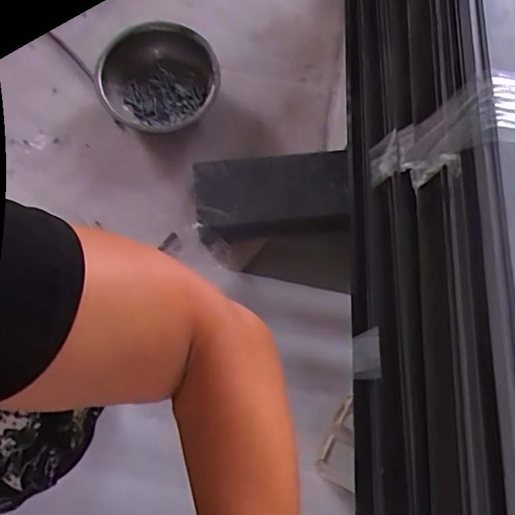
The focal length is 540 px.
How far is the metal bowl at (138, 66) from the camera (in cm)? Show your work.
Edges: (94, 77), (220, 77)
Physical span ≈ 19.4 cm
Span in pixels = 220 - 94 = 126 px
Distance = focal length · physical span / span in pixels = 540 · 19.4 / 126 = 83.1 cm
